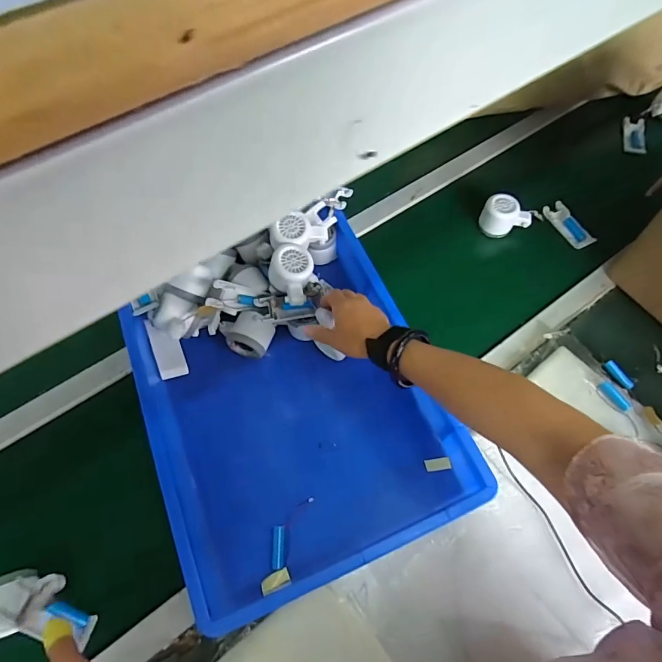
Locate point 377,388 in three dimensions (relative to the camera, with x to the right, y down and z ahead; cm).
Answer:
(6.8, 8.5, 58.7)

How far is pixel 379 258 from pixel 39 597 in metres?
0.686

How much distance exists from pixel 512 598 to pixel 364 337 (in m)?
0.385

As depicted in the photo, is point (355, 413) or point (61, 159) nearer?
point (61, 159)

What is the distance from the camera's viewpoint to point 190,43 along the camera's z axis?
7.1 centimetres

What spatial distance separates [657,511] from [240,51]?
1.020 ft

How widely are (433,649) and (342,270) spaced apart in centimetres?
55.0

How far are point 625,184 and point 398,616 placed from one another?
763 millimetres

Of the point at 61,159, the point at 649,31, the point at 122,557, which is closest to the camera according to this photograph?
the point at 61,159

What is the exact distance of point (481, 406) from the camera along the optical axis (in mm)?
384

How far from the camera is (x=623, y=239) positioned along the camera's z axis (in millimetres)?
672

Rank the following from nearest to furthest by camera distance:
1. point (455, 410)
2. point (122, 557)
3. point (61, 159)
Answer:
point (61, 159) → point (455, 410) → point (122, 557)

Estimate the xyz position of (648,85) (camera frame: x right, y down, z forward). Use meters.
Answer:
(0.643, -0.491, 0.845)

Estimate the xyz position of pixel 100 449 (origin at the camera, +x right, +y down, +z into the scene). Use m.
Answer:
(-0.386, 0.202, 0.683)

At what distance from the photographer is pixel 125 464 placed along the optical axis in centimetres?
70.9

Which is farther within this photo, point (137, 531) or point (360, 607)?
point (137, 531)

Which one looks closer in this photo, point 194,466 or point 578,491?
point 578,491

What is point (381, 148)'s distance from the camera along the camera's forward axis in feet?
0.406

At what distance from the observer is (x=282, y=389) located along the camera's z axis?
61.2cm

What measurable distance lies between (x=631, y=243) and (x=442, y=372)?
486mm

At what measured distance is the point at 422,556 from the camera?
1.651 feet

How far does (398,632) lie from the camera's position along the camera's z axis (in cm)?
46.3

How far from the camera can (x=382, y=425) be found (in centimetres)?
57.8
